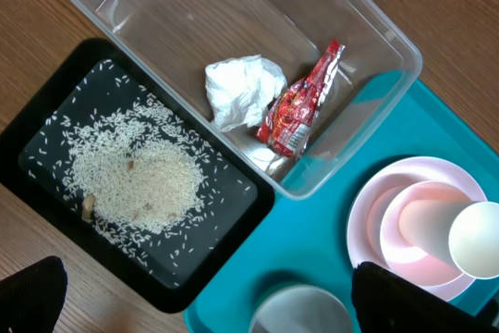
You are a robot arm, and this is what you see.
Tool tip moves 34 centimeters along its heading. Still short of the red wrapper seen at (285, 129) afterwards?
No.

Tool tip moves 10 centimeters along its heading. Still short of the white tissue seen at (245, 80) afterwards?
Yes.

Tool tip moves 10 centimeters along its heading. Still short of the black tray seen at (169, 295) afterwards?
Yes.

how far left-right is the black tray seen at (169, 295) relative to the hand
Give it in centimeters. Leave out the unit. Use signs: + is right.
-5.0

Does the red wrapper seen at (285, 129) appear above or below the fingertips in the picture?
Above.

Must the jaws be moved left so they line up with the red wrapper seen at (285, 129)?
No.

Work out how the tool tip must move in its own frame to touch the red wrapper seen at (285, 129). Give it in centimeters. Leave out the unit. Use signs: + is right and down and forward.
(8.0, 3.5, 24.2)

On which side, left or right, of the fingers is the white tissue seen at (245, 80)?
right

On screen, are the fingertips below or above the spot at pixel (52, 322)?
Above.

